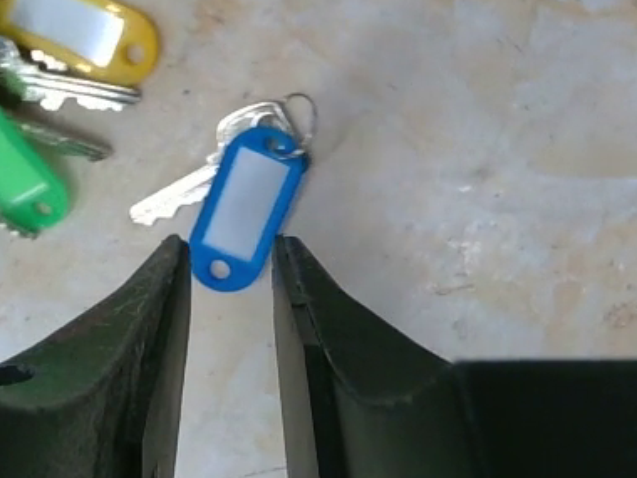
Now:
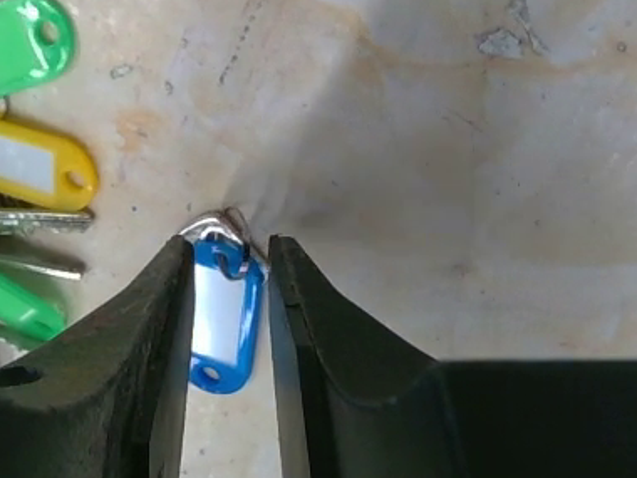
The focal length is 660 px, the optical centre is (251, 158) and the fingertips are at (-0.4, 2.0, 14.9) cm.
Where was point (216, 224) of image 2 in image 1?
[272, 109]
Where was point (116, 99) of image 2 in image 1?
out of view
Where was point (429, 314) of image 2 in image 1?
[449, 213]
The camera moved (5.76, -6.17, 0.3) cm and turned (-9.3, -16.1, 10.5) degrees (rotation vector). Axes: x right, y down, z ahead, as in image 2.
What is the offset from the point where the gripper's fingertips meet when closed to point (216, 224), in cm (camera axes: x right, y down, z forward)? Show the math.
In image 1: (272, 109)
Lens distortion: small
Without the rotation = (272, 109) rotated by (9.3, 16.1, -10.5) degrees = (446, -27)
Disparity in y = -27 − 224 = -251 px
Pixels from centre = -27 − 158 = -185 px
Depth = (focal length × move down − pixels from centre × move ahead) ÷ disparity = (660 × (-6.17) − (-185) × 0.3) ÷ (-251) = (-4072.2 − (-55.5)) ÷ (-251) = -4016.7 ÷ (-251) = 16.0 cm
Right of the camera = (x − centre x) × depth ÷ focal length = (216 − 251) × 16.0 ÷ 660 = -0.8 cm
Down from the camera = (y − centre y) × depth ÷ focal length = (224 − 158) × 16.0 ÷ 660 = 1.6 cm
Offset = (right, down, depth) − fingertips = (-0.8, 1.6, 16.0) − (-0.4, 2.0, 14.9) = (-0.4, -0.4, 1.1) cm
Between the fingers? maybe
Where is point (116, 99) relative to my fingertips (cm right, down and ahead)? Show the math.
In image 1: out of view, so can't triangulate
Depth by eye ≈ 16.2 cm
Right of the camera = (x − centre x) × depth ÷ focal length = (116 − 251) × 16.2 ÷ 660 = -3.3 cm
Down from the camera = (y − centre y) × depth ÷ focal length = (99 − 158) × 16.2 ÷ 660 = -1.4 cm
Offset = (right, down, depth) − fingertips = (-3.3, -1.4, 16.2) − (-0.4, 2.0, 14.9) = (-2.9, -3.4, 1.3) cm
Between the fingers? no
